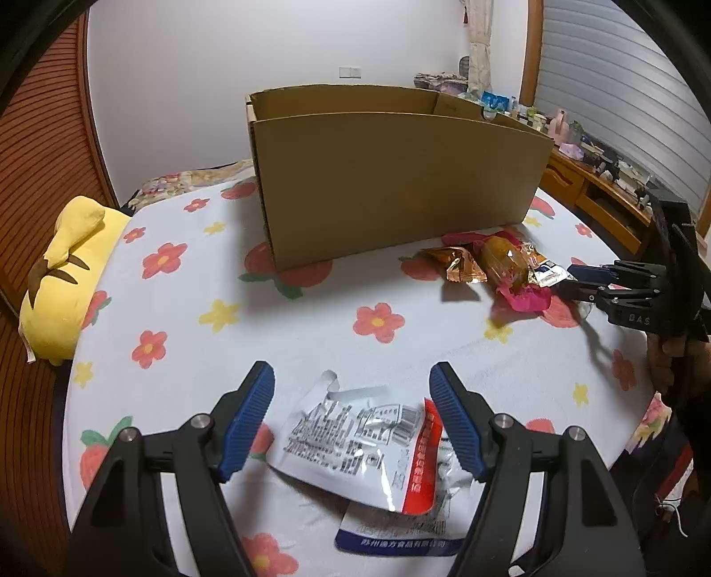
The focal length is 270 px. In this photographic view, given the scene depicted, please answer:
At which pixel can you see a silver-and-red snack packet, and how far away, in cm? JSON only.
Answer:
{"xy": [361, 452], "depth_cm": 10.3}

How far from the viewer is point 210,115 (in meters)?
1.39

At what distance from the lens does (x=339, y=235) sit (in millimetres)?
212

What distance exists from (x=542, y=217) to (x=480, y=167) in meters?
0.20

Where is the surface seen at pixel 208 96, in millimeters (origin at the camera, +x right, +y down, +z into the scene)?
(-981, -1340, 1286)

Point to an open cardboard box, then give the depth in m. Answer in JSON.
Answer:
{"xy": [391, 177], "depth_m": 0.186}

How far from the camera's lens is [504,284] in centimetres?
18.8

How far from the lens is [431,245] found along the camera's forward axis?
0.25 m

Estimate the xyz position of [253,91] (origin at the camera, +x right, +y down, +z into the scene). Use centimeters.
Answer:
(-69.0, -139.2, 139.6)

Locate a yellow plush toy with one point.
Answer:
[71, 275]

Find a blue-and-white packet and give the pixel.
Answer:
[391, 535]

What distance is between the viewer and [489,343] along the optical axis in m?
0.18

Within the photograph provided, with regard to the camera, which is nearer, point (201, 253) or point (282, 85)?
point (201, 253)

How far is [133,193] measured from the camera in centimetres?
149.1

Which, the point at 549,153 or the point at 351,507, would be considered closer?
the point at 351,507

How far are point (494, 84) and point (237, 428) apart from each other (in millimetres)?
2384

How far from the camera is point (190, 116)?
1.33 metres

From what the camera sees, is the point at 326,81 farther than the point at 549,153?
Yes

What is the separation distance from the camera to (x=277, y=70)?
52.93 inches

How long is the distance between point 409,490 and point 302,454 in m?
0.05

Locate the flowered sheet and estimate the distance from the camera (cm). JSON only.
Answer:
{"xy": [310, 328], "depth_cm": 18.2}

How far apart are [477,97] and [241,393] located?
7.422 ft
